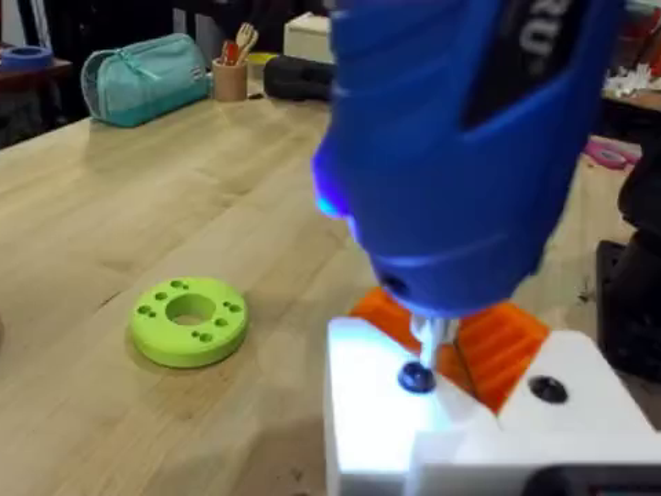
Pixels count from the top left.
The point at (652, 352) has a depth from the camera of 16 inches.
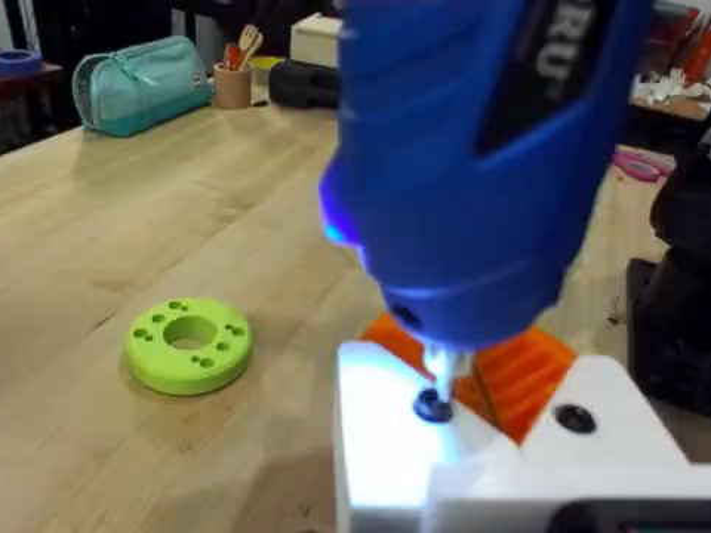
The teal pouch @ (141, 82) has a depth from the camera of 28 inches.
